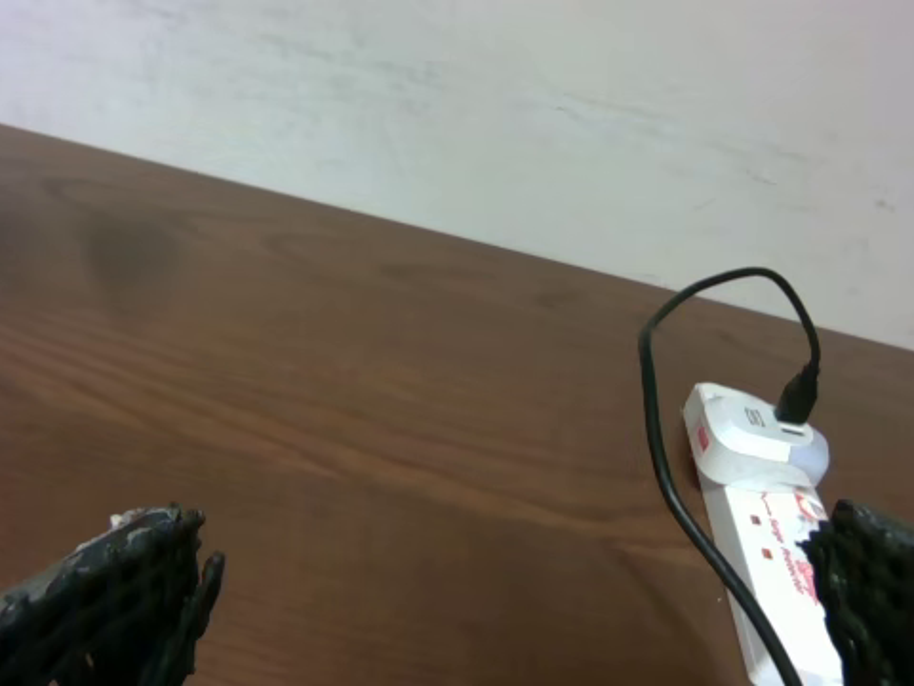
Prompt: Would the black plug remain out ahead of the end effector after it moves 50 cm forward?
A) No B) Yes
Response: A)

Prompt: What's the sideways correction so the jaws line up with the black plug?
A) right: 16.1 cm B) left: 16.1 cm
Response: A)

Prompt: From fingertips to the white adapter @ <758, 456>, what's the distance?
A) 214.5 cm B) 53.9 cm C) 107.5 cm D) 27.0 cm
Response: D)

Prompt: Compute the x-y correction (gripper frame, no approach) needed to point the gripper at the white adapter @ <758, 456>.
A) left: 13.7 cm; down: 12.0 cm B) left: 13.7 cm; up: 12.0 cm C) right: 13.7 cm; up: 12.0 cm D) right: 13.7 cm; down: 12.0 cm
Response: D)

